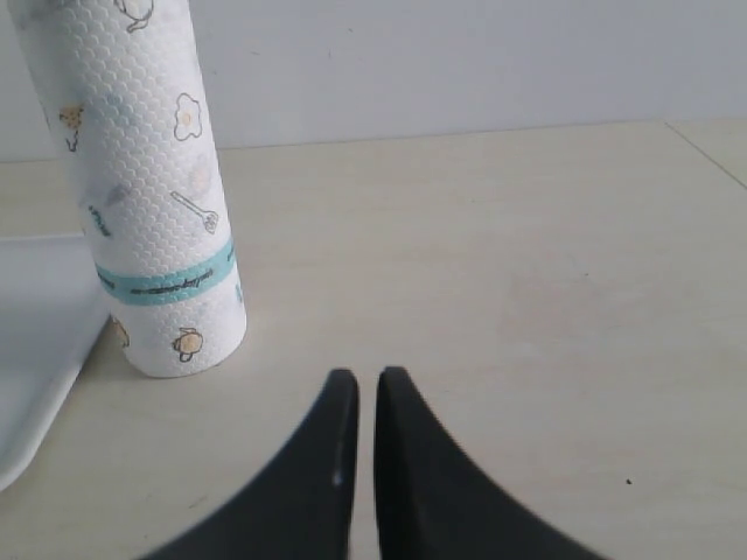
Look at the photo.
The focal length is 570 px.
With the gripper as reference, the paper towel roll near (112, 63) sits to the left.
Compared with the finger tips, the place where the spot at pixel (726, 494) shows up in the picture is lower.
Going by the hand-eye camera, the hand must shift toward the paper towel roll up.
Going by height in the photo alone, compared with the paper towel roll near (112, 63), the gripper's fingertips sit lower.
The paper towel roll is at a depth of 270 millimeters.
